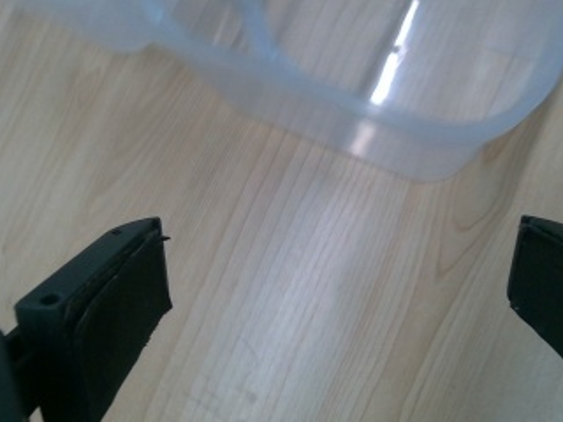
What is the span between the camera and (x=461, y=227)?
0.22 meters

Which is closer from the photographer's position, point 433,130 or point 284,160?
point 433,130

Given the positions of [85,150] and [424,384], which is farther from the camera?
[85,150]

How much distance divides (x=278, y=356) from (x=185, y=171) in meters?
0.14

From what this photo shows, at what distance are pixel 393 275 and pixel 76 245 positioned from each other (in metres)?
0.22

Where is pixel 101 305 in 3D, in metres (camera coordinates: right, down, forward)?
(-0.031, 0.016, 0.067)

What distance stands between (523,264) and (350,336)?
6.01 inches

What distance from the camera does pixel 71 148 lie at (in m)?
0.30

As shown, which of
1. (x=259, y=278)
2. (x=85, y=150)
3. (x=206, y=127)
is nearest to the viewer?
(x=259, y=278)

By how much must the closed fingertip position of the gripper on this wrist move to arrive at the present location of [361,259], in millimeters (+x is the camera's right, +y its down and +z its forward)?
(34, 22, 116)

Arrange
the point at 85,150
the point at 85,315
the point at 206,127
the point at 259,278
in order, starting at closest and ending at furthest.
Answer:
the point at 85,315 < the point at 259,278 < the point at 206,127 < the point at 85,150

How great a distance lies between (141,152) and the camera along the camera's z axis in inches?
10.99

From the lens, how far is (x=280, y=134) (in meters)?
0.25

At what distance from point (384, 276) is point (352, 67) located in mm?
135

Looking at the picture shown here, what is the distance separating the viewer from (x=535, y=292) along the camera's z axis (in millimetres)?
83

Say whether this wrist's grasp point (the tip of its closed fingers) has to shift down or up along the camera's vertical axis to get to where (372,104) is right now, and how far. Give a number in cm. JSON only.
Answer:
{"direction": "up", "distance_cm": 7.5}

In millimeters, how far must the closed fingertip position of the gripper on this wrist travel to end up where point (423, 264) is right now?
128

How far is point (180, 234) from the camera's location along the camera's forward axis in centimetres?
26.3

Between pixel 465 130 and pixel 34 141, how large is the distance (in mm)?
315

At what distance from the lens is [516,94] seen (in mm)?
217

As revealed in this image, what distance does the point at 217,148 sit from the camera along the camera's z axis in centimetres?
26.4

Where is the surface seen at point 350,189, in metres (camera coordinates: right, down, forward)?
(0.043, -0.014, 0.236)

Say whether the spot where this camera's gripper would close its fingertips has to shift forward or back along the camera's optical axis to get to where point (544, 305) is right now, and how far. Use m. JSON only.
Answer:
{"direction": "back", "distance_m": 0.033}

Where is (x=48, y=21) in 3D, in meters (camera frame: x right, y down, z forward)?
(-0.192, -0.156, 0.319)

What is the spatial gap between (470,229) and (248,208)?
13.6 centimetres

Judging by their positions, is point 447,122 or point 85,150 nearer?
point 447,122

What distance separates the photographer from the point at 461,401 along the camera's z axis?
0.20 metres
